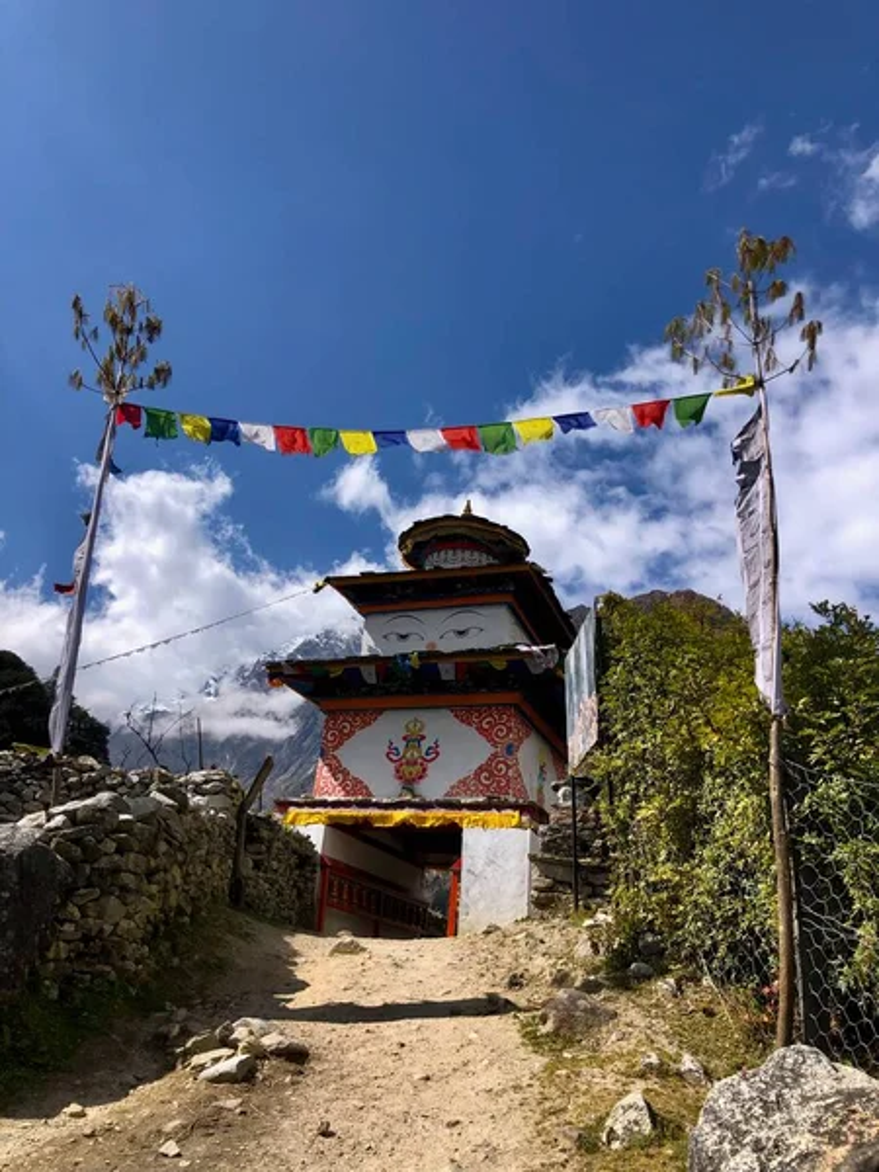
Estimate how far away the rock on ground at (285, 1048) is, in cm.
671.5
